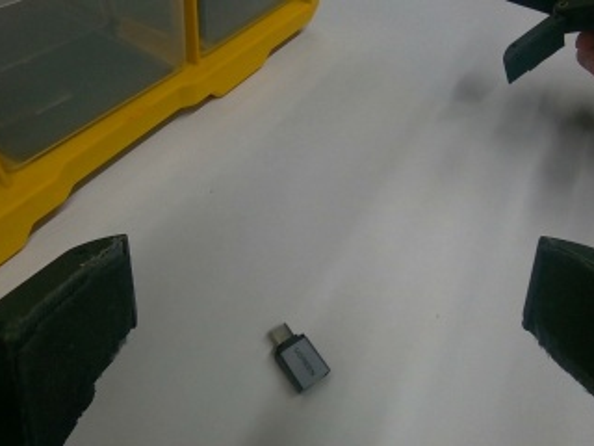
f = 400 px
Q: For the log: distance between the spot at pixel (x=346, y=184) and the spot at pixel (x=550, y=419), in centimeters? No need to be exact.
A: 15cm
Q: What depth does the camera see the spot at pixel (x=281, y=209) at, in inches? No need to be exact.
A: 8in
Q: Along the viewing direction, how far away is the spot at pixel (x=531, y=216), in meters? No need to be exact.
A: 0.24m
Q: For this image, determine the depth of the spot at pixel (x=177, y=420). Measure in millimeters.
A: 146mm
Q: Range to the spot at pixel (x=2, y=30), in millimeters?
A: 134mm
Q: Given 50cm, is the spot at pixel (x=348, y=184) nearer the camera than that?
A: yes
